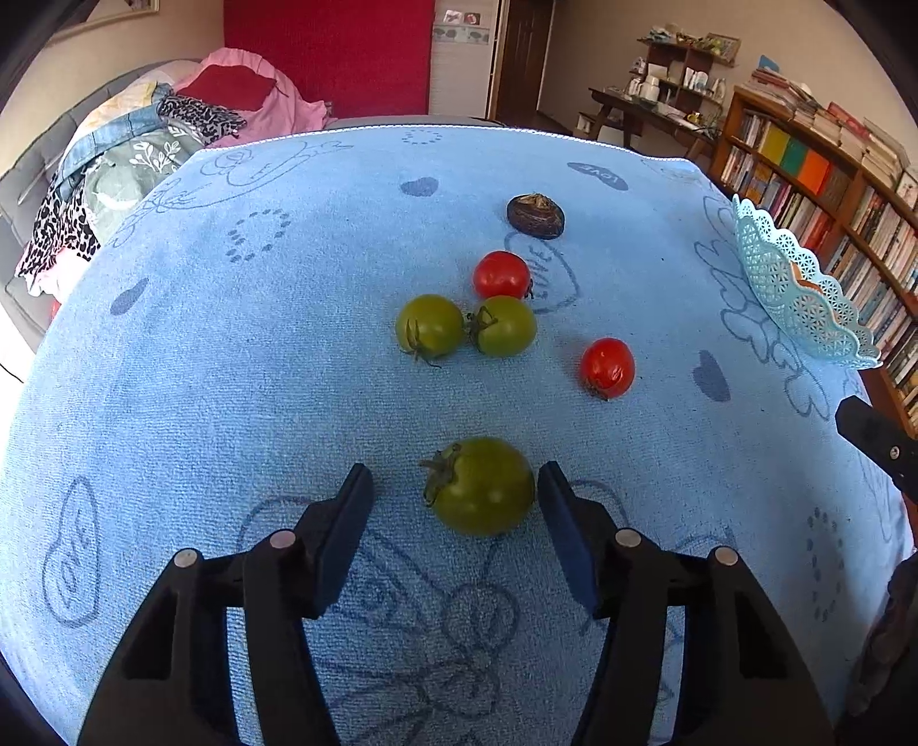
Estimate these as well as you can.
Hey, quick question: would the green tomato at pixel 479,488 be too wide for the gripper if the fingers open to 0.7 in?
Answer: yes
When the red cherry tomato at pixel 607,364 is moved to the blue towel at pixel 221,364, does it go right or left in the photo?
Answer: left
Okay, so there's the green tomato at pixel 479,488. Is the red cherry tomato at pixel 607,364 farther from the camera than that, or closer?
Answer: farther
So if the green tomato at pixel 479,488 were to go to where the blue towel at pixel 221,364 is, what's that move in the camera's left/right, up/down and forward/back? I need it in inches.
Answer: 4.7 in to the left, 1.5 in up and 1.7 in forward
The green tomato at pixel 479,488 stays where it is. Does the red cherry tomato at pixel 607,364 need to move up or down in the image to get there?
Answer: down
